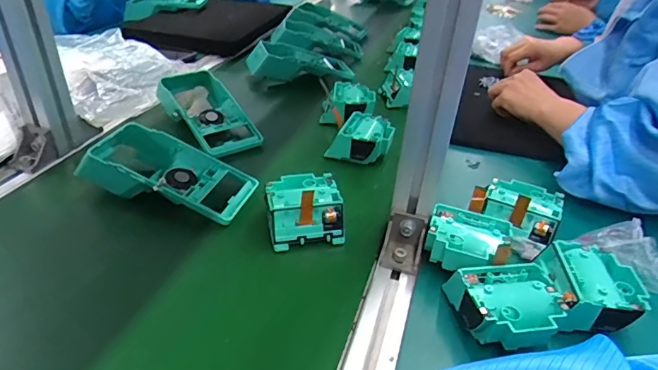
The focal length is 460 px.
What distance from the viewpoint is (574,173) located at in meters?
0.513

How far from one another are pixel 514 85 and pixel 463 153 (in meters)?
0.140

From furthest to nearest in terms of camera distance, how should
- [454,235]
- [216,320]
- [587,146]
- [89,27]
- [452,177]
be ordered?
[89,27], [452,177], [587,146], [216,320], [454,235]

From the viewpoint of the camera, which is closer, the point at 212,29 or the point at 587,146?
the point at 587,146

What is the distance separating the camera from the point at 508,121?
67.4cm

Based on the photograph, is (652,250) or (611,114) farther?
(611,114)

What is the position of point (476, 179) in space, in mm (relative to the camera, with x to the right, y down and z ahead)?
(192, -7, 591)

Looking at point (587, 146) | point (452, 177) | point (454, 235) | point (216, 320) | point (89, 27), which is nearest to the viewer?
point (454, 235)

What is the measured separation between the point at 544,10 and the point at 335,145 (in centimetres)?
94.3

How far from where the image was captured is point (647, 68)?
49.5 cm

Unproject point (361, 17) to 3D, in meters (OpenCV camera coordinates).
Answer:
(0.116, -0.591, 1.603)

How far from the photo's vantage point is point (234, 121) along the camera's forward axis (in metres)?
0.638

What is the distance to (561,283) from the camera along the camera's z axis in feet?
1.277

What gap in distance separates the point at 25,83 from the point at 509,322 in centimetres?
55.6

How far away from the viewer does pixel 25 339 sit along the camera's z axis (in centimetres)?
40.8

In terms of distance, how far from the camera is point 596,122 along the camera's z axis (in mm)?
508

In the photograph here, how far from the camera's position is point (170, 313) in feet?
1.489

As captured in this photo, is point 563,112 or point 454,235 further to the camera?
point 563,112

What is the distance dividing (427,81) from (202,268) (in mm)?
285

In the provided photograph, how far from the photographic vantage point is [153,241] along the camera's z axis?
18.71 inches

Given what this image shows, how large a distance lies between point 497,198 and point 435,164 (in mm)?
95

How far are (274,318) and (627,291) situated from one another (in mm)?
314

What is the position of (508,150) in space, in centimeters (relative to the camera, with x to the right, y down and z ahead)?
(25.5, -5.0, 64.7)
